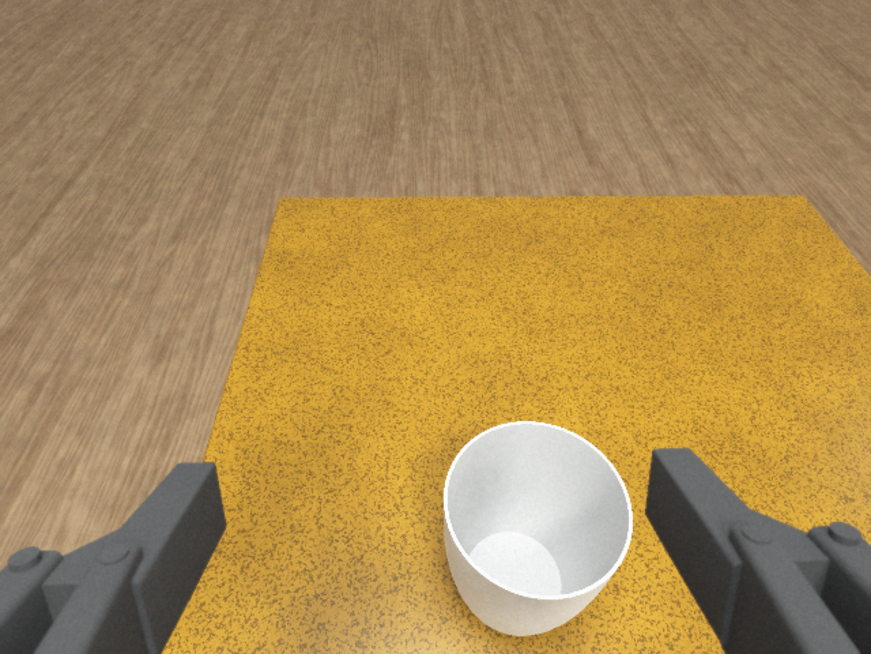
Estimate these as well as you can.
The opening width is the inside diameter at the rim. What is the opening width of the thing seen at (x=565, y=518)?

3.2 inches.

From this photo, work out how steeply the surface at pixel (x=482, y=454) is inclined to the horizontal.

89°.

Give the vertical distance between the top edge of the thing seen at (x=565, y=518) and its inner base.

4.0 inches.

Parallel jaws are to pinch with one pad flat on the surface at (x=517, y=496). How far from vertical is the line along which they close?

80°.

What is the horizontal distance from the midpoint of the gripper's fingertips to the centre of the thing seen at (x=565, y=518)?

2.9 inches.

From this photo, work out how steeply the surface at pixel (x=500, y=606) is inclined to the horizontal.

88°.

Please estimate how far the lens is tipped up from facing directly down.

43°.

